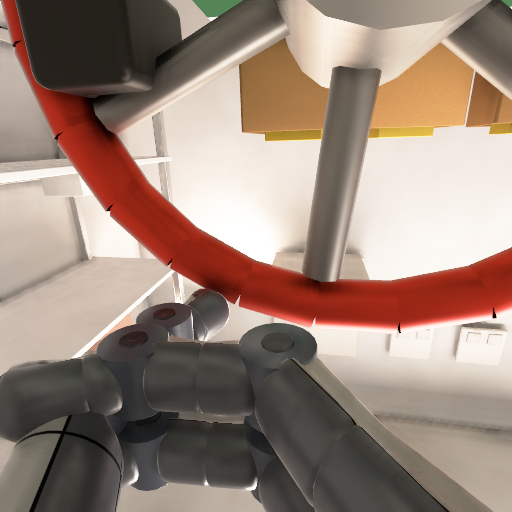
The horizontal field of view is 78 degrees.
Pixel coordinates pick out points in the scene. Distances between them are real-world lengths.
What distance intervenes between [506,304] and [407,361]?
2.013m

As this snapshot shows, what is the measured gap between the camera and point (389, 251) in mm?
1663

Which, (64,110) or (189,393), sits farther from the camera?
(64,110)

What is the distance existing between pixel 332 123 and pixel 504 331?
2.045 meters

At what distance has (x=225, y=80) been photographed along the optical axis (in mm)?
1533

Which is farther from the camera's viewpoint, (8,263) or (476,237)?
(476,237)

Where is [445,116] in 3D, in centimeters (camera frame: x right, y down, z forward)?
(41.0, -30.1, 68.5)

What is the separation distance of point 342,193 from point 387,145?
1.588 metres

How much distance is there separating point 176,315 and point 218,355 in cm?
4.2

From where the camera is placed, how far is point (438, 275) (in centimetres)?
12.3

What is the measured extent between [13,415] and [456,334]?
2083 millimetres

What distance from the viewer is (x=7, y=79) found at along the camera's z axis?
108.6 cm

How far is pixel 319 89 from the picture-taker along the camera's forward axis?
64.2 centimetres

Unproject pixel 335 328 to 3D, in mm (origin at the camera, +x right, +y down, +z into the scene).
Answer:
(32, 29, 129)

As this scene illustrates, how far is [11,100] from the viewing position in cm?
110.3

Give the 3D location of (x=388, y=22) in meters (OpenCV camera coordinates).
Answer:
(0.026, -0.047, 0.063)

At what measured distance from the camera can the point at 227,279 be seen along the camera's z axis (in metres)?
0.129

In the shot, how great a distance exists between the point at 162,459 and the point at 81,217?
61.07 inches

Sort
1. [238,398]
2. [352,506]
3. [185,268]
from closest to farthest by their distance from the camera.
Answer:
[352,506] < [238,398] < [185,268]

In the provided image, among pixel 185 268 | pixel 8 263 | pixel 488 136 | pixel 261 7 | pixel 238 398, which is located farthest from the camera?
pixel 488 136

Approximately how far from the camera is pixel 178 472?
0.075 meters

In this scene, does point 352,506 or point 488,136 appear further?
point 488,136

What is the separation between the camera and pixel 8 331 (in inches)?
35.74
